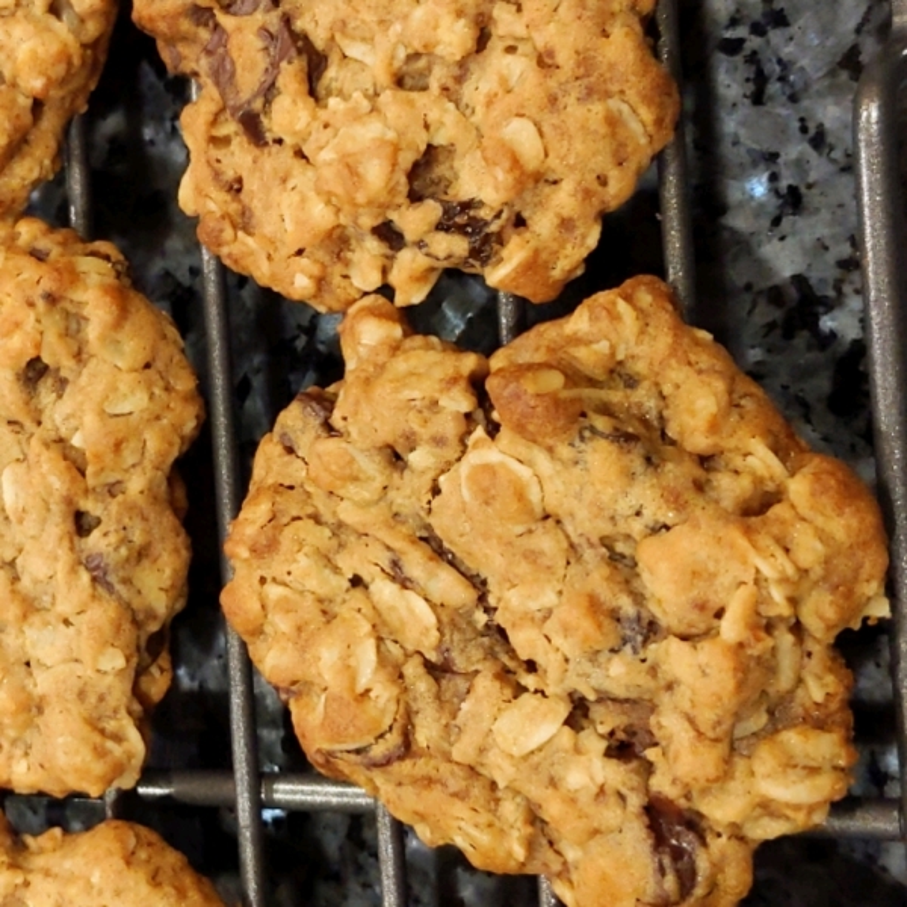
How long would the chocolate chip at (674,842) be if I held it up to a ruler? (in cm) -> About 1.1 centimeters
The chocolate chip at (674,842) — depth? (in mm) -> About 196 millimeters
